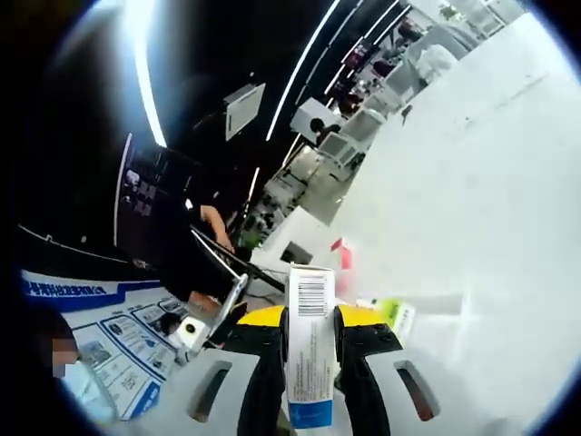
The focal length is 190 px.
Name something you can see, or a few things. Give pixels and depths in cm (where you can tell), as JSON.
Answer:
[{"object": "white table", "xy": [472, 182], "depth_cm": 19.6}, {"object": "red box", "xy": [343, 263], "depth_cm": 36.0}, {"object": "green box", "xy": [398, 315], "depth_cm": 15.6}, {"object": "person", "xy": [191, 250]}]

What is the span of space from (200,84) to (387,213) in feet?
8.98

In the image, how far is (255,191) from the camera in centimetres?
524.8

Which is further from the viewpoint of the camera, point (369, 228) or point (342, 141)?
point (342, 141)

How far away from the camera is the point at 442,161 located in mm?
287

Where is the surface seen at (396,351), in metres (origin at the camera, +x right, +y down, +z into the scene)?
(0.033, 0.051, 0.058)

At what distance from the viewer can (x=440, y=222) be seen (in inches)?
8.77

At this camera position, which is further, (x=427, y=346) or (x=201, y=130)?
(x=201, y=130)

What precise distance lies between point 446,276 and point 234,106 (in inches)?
134.14

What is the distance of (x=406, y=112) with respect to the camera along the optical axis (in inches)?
27.55

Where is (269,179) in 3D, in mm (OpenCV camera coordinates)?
(-1184, -1187, 5243)

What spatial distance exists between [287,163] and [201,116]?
3196 millimetres

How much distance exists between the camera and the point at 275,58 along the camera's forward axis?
2532mm

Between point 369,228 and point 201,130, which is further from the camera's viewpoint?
point 201,130

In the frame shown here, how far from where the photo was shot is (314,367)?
9.5 centimetres

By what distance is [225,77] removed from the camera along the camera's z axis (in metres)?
2.01

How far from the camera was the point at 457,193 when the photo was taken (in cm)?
21.5

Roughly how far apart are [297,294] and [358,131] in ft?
7.23
